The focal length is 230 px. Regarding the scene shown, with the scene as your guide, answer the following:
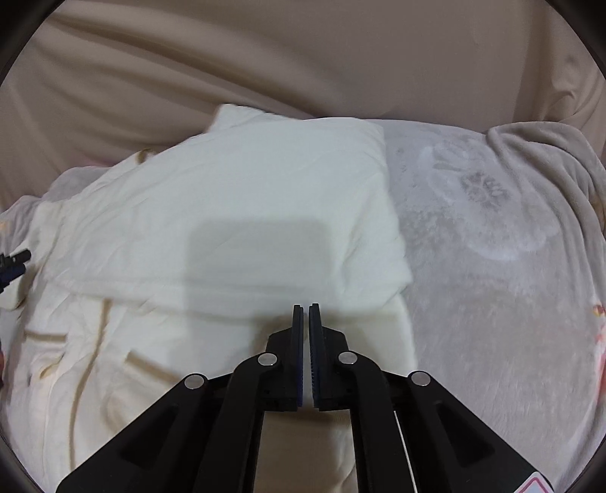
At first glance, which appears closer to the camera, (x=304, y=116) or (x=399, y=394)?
(x=399, y=394)

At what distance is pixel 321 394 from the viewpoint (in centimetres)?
6.6

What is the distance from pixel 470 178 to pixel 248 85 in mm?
276

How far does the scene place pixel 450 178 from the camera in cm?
20.1

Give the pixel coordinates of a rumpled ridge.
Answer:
(549, 152)

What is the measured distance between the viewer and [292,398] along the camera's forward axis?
0.07 metres

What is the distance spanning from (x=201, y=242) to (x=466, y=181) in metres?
0.26

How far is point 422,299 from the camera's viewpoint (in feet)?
0.46

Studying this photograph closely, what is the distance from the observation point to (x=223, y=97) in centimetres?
23.0

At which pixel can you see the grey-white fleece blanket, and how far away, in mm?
(492, 266), 144 mm

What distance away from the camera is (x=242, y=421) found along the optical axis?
0.163 ft

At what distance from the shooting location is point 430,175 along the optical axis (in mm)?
204

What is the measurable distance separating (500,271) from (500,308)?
0.111 ft

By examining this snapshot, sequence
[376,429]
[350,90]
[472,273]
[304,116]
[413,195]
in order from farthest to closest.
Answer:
[304,116] > [350,90] > [413,195] > [472,273] > [376,429]

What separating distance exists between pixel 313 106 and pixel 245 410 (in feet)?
0.99

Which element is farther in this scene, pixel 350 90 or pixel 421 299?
pixel 350 90

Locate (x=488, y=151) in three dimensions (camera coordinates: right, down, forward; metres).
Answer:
(0.253, -0.143, 0.225)

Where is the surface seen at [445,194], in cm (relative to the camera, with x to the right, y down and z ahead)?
(13.3, -5.8, 18.9)

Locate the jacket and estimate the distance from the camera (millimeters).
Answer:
(227, 212), 156 millimeters

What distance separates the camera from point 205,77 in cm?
19.9
